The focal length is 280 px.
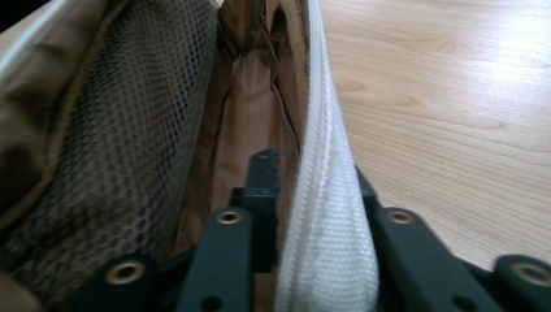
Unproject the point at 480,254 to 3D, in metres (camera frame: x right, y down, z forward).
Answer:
(0.095, 0.045, 0.129)

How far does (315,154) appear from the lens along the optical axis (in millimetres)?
71

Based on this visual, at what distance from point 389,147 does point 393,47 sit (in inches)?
3.64

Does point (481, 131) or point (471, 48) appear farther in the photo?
point (471, 48)

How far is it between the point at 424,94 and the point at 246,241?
0.563ft

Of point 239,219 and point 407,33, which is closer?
point 239,219

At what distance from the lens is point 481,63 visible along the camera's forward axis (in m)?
0.189

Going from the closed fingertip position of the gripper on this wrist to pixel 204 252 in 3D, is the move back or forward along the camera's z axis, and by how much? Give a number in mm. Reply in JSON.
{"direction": "back", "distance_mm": 54}

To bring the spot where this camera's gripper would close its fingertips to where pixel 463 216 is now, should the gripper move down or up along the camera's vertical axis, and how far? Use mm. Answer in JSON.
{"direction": "down", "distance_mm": 24}

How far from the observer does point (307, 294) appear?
58 millimetres

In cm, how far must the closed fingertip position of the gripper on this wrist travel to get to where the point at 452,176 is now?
9.6

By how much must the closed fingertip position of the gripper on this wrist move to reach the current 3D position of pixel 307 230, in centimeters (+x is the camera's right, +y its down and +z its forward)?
(-0.2, 1.0, -4.9)

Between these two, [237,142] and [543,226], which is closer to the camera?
[543,226]

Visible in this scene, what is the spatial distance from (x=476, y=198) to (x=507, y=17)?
0.508 ft

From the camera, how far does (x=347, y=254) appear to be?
0.206 feet

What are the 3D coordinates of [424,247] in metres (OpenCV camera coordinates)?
(0.032, 0.020, 0.060)

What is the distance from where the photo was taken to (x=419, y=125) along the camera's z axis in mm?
173

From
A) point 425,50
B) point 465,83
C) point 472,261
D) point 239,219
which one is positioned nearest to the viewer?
point 239,219

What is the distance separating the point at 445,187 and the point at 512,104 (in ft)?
0.239

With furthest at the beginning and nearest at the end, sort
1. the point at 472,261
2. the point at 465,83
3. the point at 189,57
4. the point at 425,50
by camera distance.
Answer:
the point at 425,50 → the point at 465,83 → the point at 189,57 → the point at 472,261

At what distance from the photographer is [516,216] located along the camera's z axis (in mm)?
135

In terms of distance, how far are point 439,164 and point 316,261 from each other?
12.8 cm

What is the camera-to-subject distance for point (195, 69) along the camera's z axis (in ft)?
0.536

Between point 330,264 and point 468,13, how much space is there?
0.248m

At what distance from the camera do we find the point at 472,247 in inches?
5.18

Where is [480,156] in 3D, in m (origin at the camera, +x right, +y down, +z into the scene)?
(0.113, 0.001, 0.154)

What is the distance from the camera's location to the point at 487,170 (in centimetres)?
14.9
